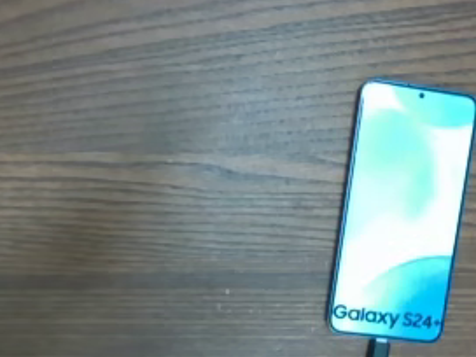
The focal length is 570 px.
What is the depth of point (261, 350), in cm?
36.3
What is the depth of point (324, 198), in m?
0.36
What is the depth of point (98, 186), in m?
0.34
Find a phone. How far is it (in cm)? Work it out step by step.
Position in the image: (417, 121)
Edges: (385, 337), (420, 88)
Span in pixels = √((420 - 385)² + (337 - 88)²) = 251 px
True span ≈ 15.7 cm
Distance from the camera = focal length · true span / span in pixels = 570 · 15.7 / 251 = 35.7 cm
